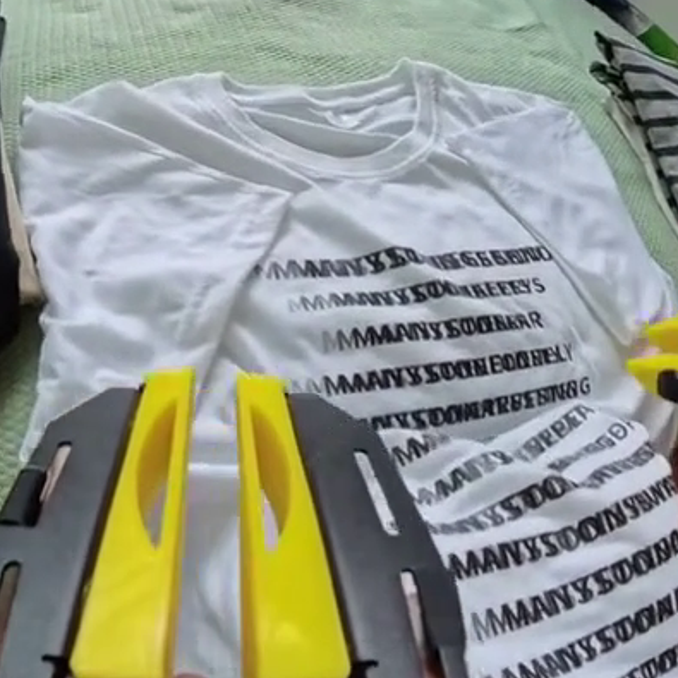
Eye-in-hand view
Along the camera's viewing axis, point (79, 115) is 0.296 metres out.
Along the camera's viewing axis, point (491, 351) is 0.327 metres out.
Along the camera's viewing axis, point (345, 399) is 0.283 metres out.
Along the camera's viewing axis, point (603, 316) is 0.383 metres out.
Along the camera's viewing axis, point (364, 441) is 0.103 metres out.
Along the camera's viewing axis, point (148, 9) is 0.434 metres out.
